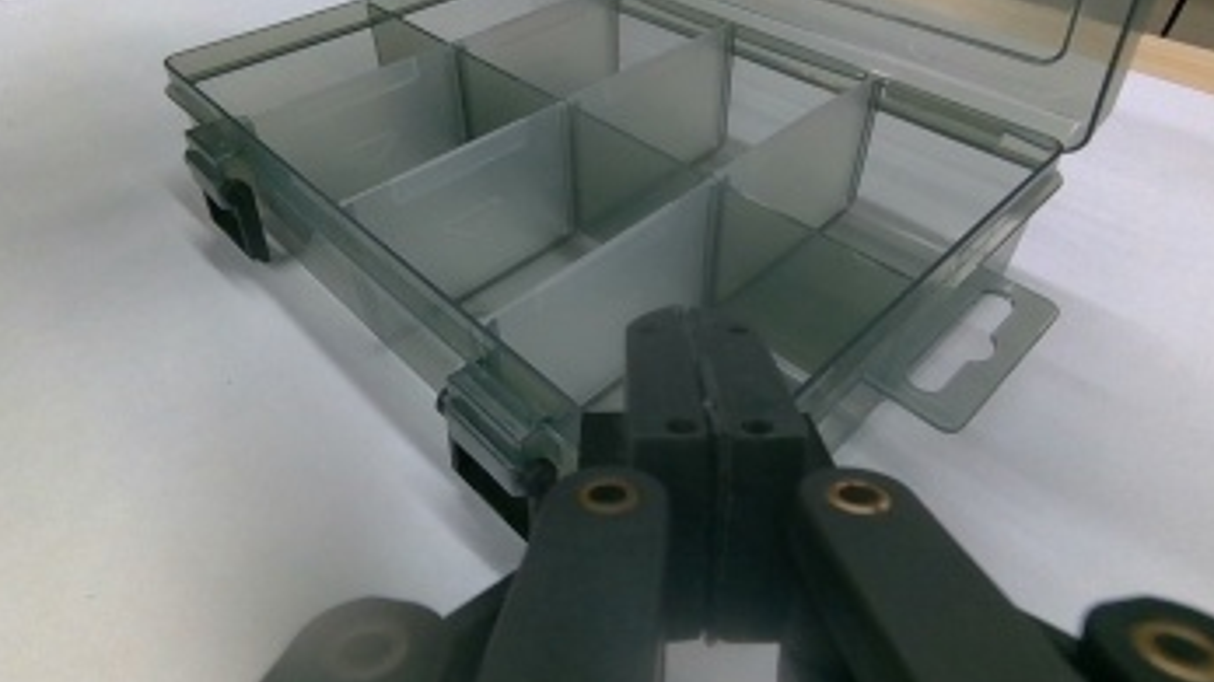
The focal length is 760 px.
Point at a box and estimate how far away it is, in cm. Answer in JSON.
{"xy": [736, 110], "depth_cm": 23.0}
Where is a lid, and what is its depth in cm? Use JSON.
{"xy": [981, 5], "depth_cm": 16.3}
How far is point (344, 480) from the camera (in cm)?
15.7
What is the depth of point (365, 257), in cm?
14.8
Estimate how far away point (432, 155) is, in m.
0.224
